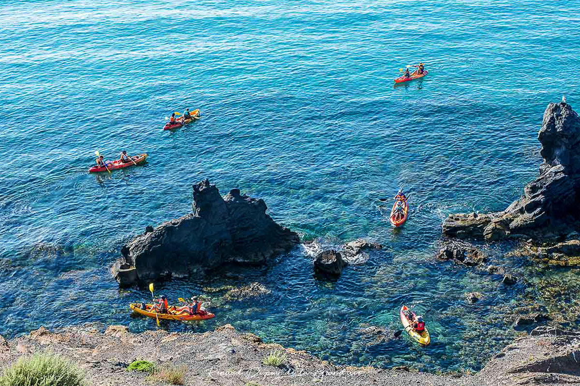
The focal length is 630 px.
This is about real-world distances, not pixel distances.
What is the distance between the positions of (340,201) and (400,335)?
21799mm

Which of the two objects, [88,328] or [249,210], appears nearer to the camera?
[88,328]

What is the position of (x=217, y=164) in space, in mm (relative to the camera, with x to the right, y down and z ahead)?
(-8687, -3434, 75250)

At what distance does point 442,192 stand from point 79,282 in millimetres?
36616

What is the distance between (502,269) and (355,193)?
62.4 feet

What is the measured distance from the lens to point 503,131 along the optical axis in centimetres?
7831

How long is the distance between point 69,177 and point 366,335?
43.5 m

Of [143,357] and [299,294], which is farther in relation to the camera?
[299,294]

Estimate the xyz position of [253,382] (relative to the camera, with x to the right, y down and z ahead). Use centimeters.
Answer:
(-220, 1131, 3756)

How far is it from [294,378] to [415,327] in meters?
11.2

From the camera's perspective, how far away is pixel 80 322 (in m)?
49.2

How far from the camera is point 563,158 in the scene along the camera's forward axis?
2282 inches

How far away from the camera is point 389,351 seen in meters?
44.8

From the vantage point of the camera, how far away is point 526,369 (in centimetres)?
3916

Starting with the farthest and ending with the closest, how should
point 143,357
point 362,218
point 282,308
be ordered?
point 362,218 → point 282,308 → point 143,357

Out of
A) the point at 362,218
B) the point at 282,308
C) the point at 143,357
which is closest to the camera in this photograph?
the point at 143,357

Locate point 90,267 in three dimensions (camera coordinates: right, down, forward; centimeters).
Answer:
(-1791, 669, 5647)

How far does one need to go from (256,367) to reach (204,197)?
64.0ft

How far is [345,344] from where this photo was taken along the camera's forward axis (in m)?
45.5

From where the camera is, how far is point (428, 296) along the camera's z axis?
50.1 m

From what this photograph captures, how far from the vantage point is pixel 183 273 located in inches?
2144

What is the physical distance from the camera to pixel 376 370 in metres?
41.7

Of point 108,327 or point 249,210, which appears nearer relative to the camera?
point 108,327
